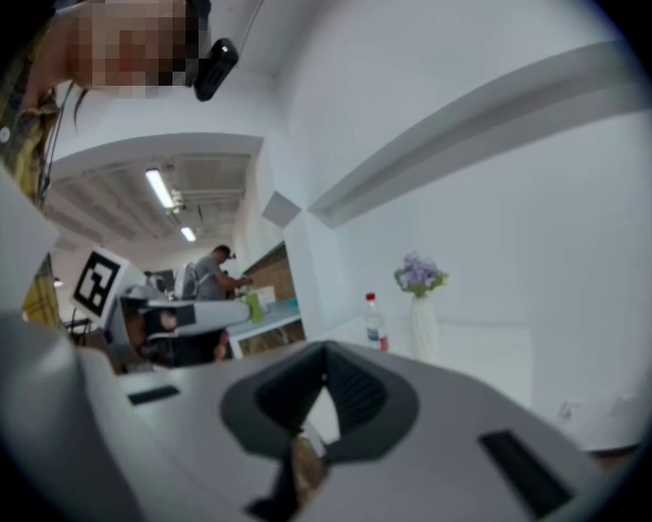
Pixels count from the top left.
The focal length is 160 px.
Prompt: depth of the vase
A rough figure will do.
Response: 0.37 metres

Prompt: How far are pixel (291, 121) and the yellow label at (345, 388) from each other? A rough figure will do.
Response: no yellow label in this image

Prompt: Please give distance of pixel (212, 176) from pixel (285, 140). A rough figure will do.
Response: 2.57 metres

